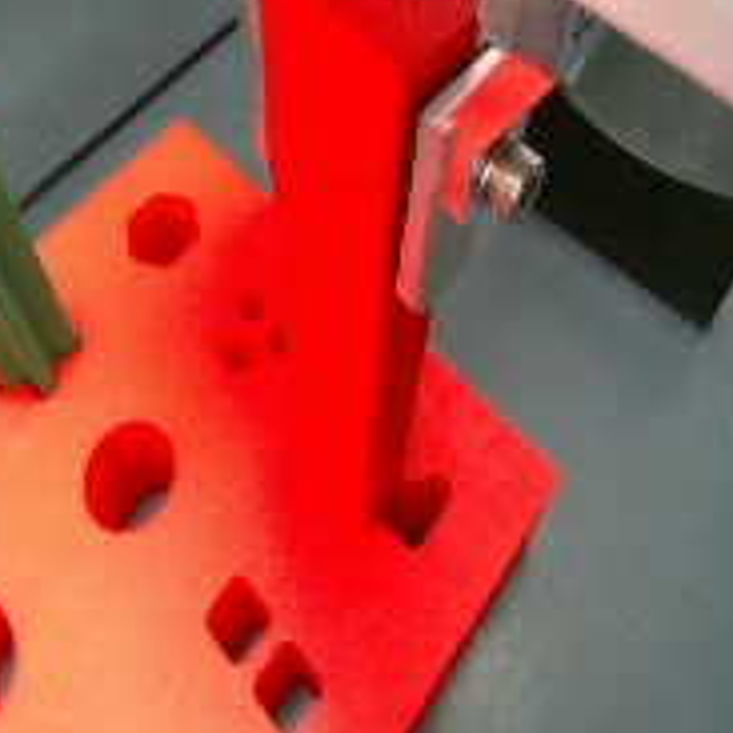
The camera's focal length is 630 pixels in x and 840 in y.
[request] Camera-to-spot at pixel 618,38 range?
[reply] about 38.5 cm
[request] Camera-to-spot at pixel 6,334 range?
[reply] about 22.5 cm
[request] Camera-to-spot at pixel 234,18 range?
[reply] about 43.5 cm
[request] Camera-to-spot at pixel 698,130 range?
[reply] about 37.1 cm
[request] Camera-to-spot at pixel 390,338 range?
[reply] about 16.0 cm
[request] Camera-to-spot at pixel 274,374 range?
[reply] about 26.0 cm
